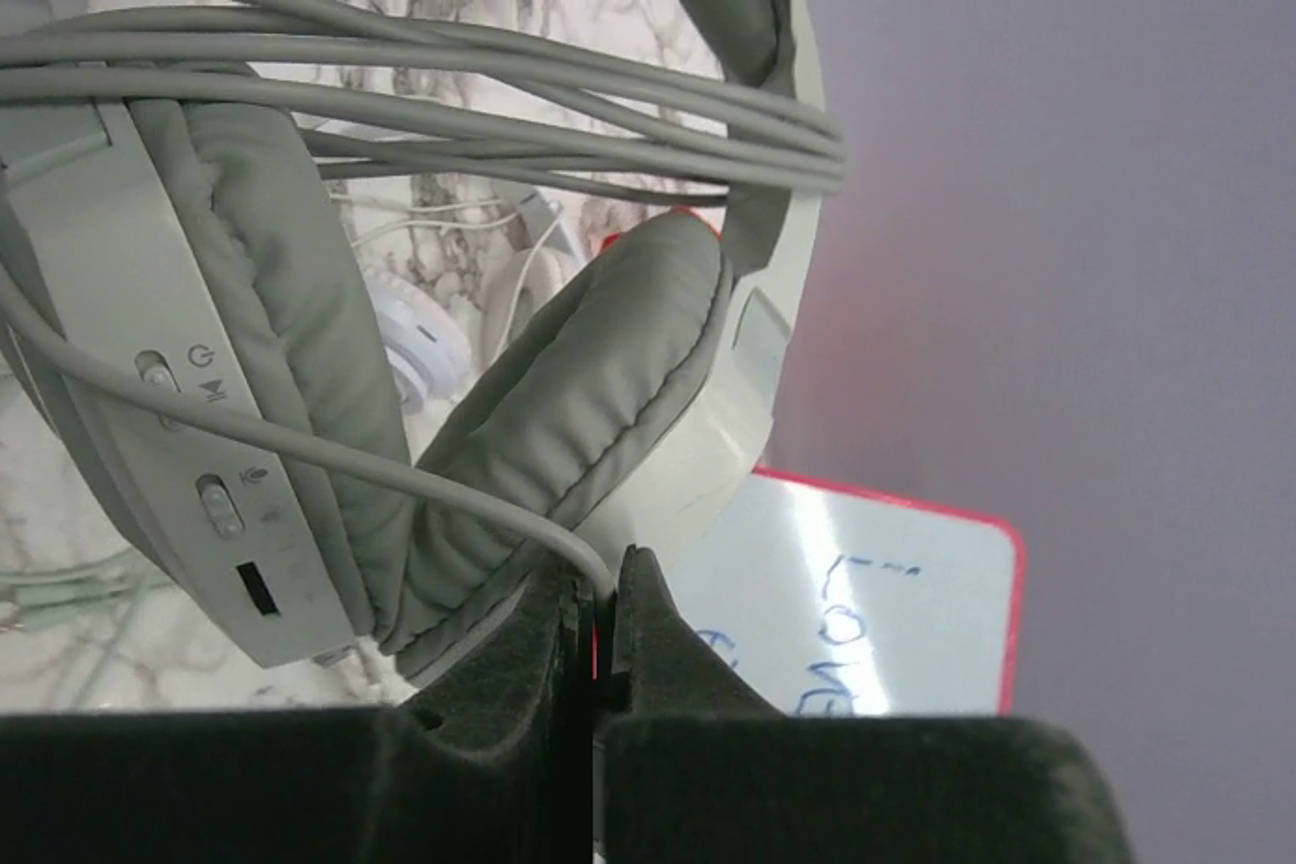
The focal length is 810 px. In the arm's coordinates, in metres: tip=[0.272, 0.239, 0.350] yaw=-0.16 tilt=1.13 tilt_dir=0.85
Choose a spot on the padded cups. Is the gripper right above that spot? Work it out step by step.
Padded cups: at (582, 421)
Where the gripper would land: (93, 498)
Gap right in the picture: about -0.005 m (measured parallel to the ground, though from here the point appears right of the landing spot)
Gap up in the picture: about 0.026 m
Picture right, in the arm's axes = (cos(yaw), sin(yaw)) = (cos(-0.16), sin(-0.16)) = (0.987, -0.159)
Picture up, in the arm's axes = (-sin(yaw), cos(yaw)) = (0.159, 0.987)
Move = gap right * picture right + gap up * picture up = -0.005 * (0.987, -0.159) + 0.026 * (0.159, 0.987) = (-0.001, 0.026) m
Target = tip + move = (0.272, 0.239) + (-0.001, 0.026) = (0.271, 0.265) m
Length of the move = sqrt((-0.001)^2 + 0.026^2) = 0.026 m
Lined up (within 0.02 m)? 0.026 >= 0.02, so no
